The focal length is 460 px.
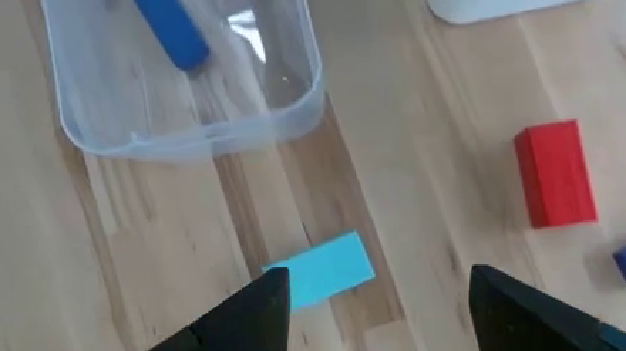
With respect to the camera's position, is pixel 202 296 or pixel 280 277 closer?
pixel 280 277

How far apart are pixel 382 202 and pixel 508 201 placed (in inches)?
3.18

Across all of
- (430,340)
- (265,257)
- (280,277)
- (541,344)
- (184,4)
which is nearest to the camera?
(541,344)

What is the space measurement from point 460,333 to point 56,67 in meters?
0.337

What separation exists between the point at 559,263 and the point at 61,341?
33.3 centimetres

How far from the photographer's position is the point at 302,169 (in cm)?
30.9

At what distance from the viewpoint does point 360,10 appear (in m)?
0.320

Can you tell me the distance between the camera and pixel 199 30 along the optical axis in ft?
1.094

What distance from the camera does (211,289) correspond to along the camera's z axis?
306 millimetres

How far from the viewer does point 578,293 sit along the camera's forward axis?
27.3 centimetres

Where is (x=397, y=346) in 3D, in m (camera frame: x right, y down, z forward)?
(0.054, 0.109, 0.284)

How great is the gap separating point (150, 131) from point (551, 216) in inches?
10.44

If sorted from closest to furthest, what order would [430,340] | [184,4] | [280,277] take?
[280,277], [430,340], [184,4]

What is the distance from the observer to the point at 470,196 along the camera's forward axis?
291mm

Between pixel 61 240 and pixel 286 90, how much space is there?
18.7 centimetres

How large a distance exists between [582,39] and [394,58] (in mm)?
123

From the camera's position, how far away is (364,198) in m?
0.301

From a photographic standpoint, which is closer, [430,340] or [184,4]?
[430,340]

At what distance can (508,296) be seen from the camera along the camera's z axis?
0.272 ft

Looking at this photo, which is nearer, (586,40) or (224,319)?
(224,319)

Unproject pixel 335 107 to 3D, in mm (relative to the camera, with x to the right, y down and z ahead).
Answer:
(16, -45, 313)

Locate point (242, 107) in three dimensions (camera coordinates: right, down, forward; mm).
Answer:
(-47, -46, 322)

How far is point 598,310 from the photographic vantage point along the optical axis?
269 mm
